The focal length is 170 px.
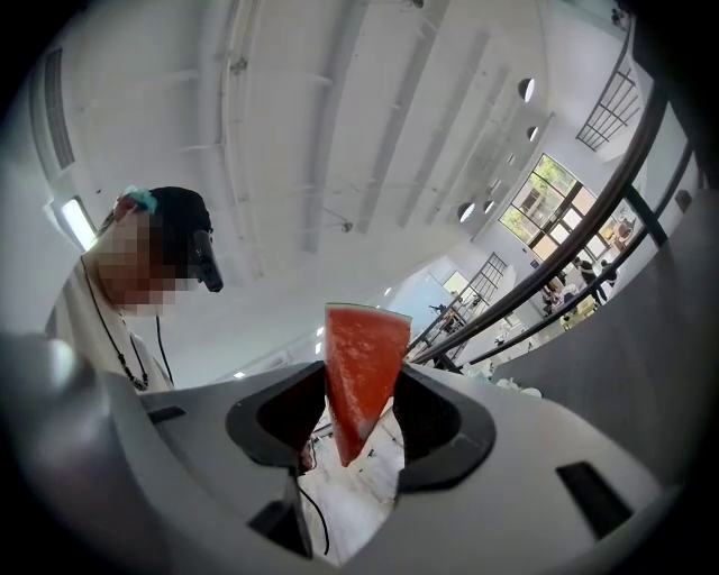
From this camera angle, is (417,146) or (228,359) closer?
(228,359)

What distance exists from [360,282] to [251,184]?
2.54 meters

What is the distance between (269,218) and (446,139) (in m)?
4.11

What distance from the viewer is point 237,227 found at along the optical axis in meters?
1.88

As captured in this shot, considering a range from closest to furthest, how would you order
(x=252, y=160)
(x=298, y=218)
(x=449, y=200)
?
(x=252, y=160) → (x=298, y=218) → (x=449, y=200)

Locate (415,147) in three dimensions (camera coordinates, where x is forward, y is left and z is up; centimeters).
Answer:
(295.8, -117.3, 286.7)

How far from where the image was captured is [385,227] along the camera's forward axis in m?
4.53

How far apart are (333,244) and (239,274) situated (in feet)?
6.53

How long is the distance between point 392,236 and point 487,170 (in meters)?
4.20

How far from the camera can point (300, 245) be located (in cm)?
311.0

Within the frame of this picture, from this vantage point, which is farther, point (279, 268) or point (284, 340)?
point (279, 268)

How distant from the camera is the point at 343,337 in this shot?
0.08m

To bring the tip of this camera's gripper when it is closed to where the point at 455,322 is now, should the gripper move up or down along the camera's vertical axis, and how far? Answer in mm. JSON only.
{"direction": "down", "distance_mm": 1029}

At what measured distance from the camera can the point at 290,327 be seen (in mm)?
2543

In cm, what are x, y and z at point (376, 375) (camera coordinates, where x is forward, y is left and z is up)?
(7.3, -0.8, -4.3)

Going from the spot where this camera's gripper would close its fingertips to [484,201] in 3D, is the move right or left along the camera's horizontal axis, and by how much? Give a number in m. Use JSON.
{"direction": "right", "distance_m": 4.630}

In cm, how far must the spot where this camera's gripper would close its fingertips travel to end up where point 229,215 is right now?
240.1

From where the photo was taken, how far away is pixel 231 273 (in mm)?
2307

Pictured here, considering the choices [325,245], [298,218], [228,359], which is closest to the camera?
[228,359]

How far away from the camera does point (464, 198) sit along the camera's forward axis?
5194 millimetres

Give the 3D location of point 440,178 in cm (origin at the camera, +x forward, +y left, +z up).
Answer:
(396.8, -221.9, 286.7)

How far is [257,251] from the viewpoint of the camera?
2.34 meters

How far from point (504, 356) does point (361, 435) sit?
472.9 centimetres

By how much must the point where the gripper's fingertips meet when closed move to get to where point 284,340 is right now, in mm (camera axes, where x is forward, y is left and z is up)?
(2279, 1133, -834)

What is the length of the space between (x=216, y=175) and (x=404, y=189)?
12.463 feet

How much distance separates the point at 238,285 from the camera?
101.58 inches
